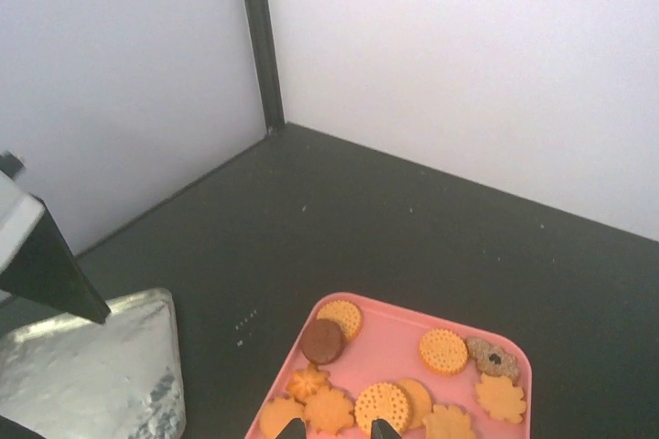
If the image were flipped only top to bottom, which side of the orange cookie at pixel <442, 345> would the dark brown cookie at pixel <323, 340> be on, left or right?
Left.

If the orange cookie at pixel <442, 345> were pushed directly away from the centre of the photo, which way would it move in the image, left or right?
Right.

